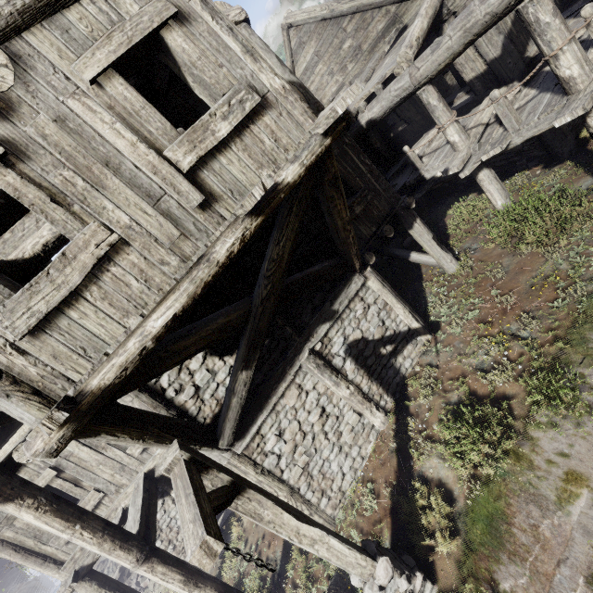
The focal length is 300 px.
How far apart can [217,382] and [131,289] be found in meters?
3.04

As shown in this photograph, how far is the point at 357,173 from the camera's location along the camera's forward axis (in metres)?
7.12

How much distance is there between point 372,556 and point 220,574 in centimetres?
728

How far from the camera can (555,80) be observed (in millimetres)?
6297

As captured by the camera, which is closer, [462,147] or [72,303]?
[72,303]

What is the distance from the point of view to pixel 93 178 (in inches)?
122

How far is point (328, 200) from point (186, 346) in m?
3.19

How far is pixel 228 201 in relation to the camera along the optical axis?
3625 millimetres

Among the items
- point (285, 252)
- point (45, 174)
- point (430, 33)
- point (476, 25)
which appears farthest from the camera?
point (430, 33)

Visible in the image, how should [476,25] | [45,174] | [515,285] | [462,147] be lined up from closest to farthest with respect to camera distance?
1. [45,174]
2. [476,25]
3. [515,285]
4. [462,147]

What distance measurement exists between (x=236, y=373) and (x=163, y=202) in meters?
2.94

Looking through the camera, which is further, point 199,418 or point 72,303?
point 199,418

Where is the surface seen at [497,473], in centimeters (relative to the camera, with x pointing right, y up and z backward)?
(328, -289, -485)

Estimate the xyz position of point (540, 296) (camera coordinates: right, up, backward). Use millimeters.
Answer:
(5111, -10, -6207)

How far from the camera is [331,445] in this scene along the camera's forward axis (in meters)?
6.65

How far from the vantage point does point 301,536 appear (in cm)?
383

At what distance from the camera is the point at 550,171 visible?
818 cm

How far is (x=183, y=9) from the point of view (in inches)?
135

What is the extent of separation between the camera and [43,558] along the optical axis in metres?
6.79

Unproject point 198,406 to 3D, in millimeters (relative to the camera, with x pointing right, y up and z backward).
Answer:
(-1840, -2067, -5582)

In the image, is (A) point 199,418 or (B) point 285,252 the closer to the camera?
(B) point 285,252

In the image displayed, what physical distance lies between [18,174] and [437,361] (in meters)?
7.88

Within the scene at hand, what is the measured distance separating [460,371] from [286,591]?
20.8 ft
